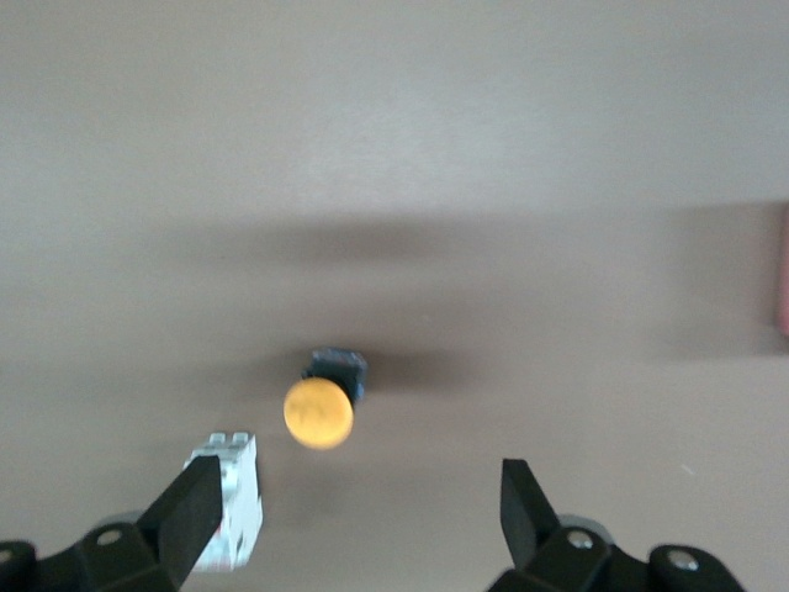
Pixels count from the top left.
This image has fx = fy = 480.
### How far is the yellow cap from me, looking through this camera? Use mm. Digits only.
267

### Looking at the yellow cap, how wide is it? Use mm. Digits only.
39

